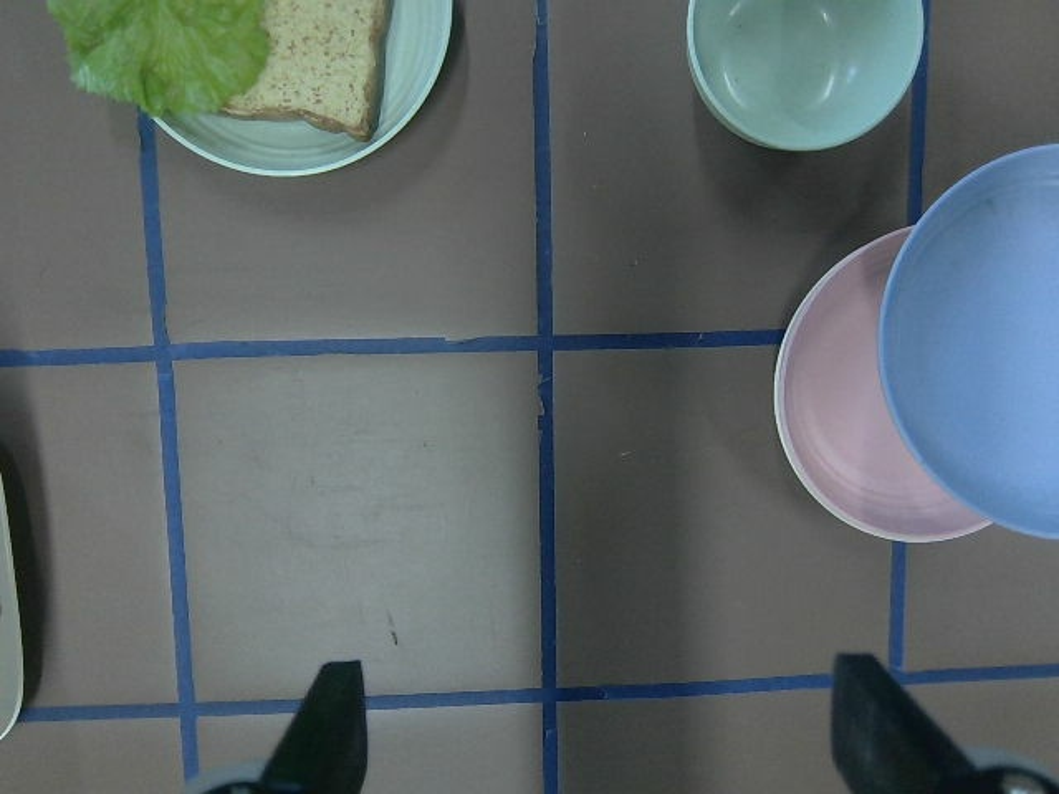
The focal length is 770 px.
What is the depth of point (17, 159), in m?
0.468
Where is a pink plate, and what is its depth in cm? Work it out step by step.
Position in the image: (844, 447)
Edges: (828, 273), (900, 539)
Apparent size = sqrt((900 - 828)^2 + (539 - 273)^2) = 276 px
Actual size: about 17.9 cm
Depth = focal length * actual size / apparent size = 770 * 17.9 / 276 = 49.9 cm
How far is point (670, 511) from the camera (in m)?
0.514
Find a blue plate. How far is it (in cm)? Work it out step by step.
Position in the image: (968, 321)
Edges: (968, 176), (968, 505)
Apparent size = 505 - 176 = 329 px
Actual size: about 18.2 cm
Depth = focal length * actual size / apparent size = 770 * 18.2 / 329 = 42.6 cm
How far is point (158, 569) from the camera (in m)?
0.501
